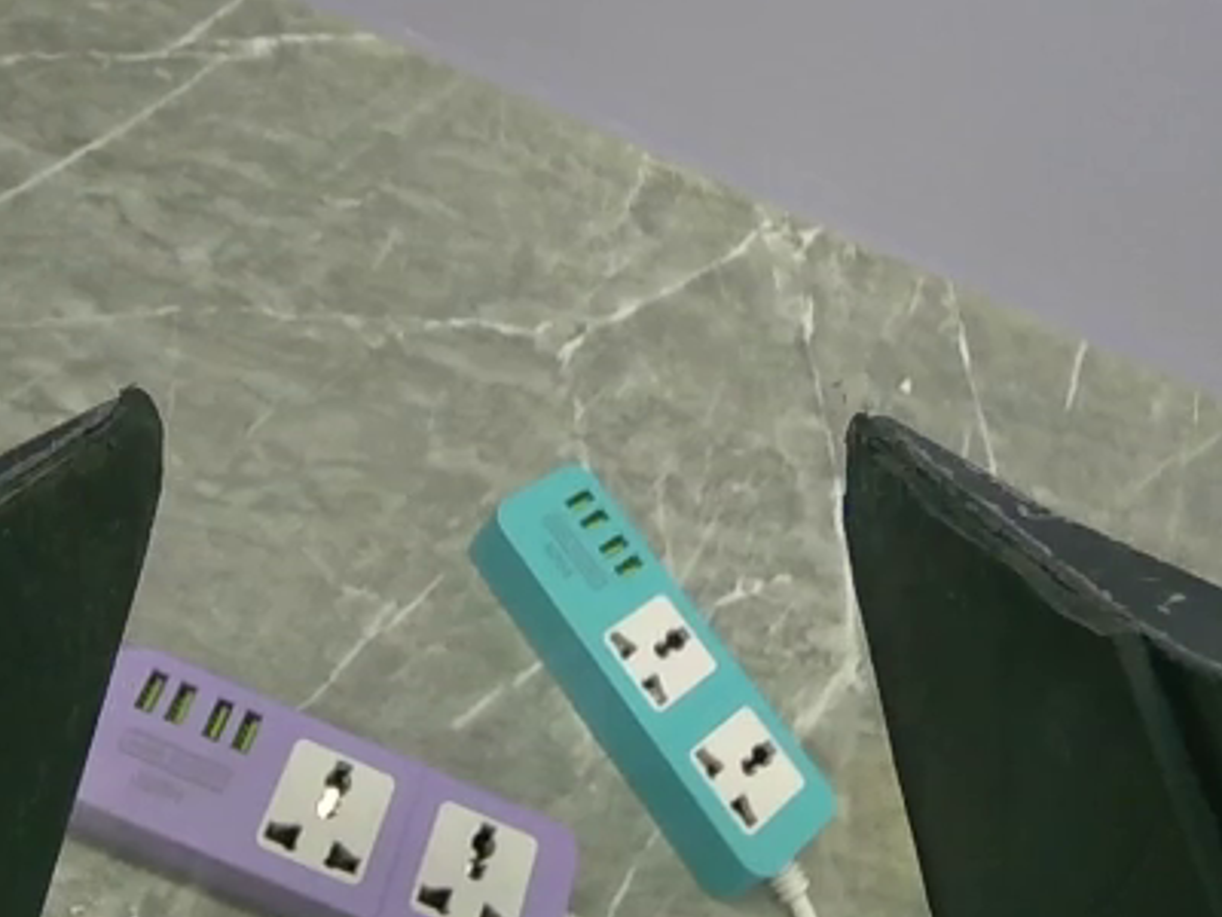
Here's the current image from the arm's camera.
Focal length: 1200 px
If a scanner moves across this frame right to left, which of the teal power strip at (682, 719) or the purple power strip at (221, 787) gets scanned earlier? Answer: the teal power strip
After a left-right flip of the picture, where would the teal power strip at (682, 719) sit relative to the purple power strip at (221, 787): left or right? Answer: left
